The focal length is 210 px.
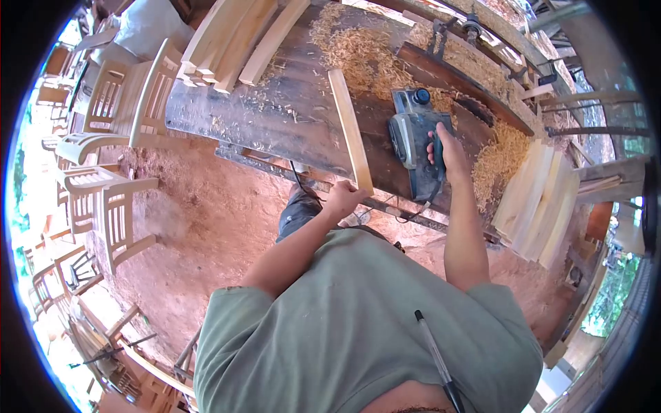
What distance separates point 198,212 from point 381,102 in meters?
1.41

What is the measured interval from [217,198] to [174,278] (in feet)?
2.87

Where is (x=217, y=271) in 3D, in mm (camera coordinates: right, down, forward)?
(-909, 486, 1392)

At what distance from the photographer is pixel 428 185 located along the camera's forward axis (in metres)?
0.58

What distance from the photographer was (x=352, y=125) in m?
0.53

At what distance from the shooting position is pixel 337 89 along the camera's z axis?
507 millimetres

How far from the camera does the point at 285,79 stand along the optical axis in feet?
1.75

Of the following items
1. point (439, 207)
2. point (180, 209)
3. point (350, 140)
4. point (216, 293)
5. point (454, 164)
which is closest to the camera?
point (216, 293)

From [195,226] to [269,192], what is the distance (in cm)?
66.0

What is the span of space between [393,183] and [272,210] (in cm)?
94.2

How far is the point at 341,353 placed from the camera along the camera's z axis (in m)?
0.17

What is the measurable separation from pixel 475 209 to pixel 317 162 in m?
0.43

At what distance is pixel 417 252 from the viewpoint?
1430 mm

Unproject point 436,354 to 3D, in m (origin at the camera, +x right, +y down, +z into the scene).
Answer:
(0.105, 0.152, 0.163)

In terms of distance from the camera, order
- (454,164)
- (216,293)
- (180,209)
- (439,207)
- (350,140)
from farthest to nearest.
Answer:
(180,209) → (439,207) → (350,140) → (454,164) → (216,293)

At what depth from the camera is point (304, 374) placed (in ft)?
0.49

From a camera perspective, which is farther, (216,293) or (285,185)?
(285,185)

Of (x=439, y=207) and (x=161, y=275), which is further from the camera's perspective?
(x=161, y=275)

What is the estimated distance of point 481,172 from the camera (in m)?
0.60

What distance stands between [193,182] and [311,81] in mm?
1222

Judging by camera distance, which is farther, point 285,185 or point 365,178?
point 285,185

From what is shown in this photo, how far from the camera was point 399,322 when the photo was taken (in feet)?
0.70

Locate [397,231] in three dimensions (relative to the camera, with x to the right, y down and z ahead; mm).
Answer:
(411, 157, 1376)
